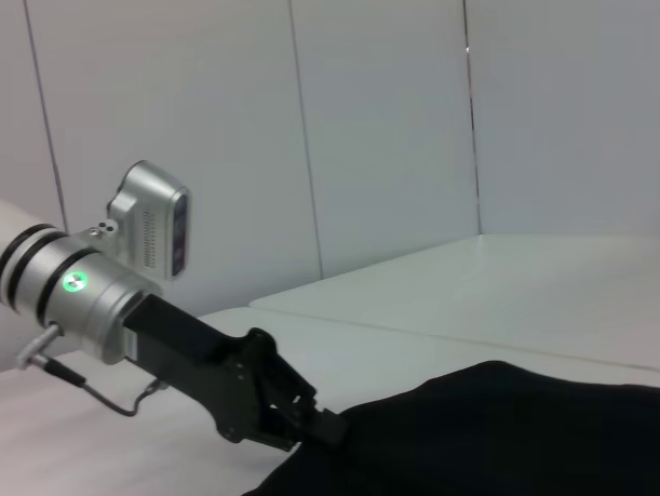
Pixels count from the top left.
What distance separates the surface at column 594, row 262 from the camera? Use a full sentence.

The camera sees the surface at column 594, row 262 at a depth of 0.952 m.

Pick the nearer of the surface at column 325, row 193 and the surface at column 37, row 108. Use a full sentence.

Checking the surface at column 325, row 193 against the surface at column 37, row 108, the one with less depth is the surface at column 37, row 108.

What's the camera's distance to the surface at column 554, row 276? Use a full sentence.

The surface at column 554, row 276 is at a depth of 0.895 m.

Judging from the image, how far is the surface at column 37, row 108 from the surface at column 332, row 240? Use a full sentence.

A string stretched from the surface at column 37, row 108 to the surface at column 332, row 240 would measure 0.491 m.

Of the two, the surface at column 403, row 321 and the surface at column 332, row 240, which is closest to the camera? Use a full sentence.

Of the two, the surface at column 403, row 321 and the surface at column 332, row 240, the one nearest the camera is the surface at column 403, row 321.

